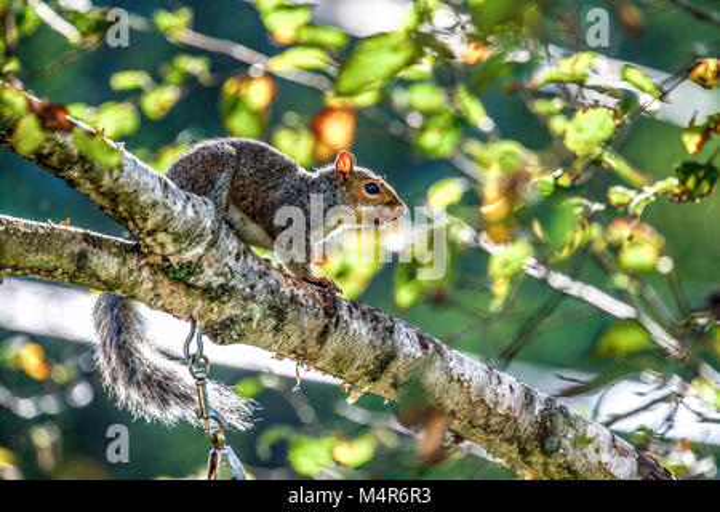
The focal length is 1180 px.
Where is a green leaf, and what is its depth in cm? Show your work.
Pixel: (375, 63)
Edge pixels: (336, 88), (410, 39)
Size in the image = √((410 - 336)² + (88 - 39)²) = 89 px
Real size ≈ 5.7 cm
Distance from the camera = focal length · real size / size in the image = 1180 · 5.7 / 89 = 75.6 cm
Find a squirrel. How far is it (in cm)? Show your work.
Pixel: (253, 221)
Edge pixels: (119, 404), (343, 151)
Size in the image = √((343 - 119)² + (404 - 151)²) = 338 px
Real size ≈ 30.5 cm
Distance from the camera = focal length · real size / size in the image = 1180 · 30.5 / 338 = 106.5 cm
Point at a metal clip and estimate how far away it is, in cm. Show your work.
Pixel: (212, 416)
Edge pixels: (192, 320), (228, 479)
Size in the image = √((228 - 192)² + (479 - 320)²) = 163 px
Real size ≈ 11.6 cm
Distance from the camera = focal length · real size / size in the image = 1180 · 11.6 / 163 = 84.0 cm
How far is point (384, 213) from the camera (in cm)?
123.6
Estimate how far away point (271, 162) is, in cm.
114.5
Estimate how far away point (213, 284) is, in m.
0.874
